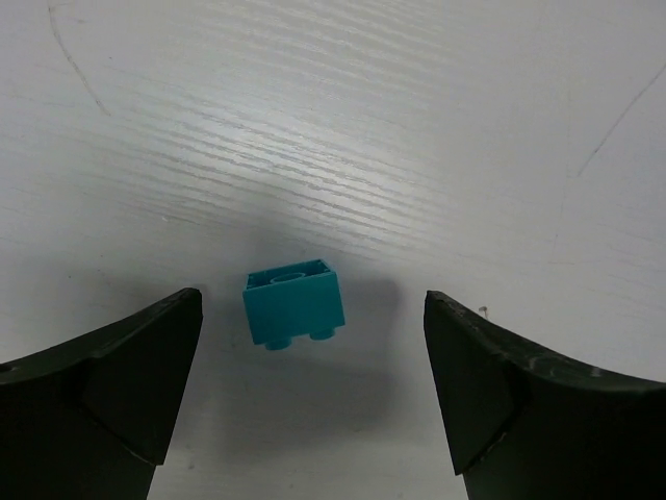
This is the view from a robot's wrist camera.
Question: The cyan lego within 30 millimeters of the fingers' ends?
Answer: yes

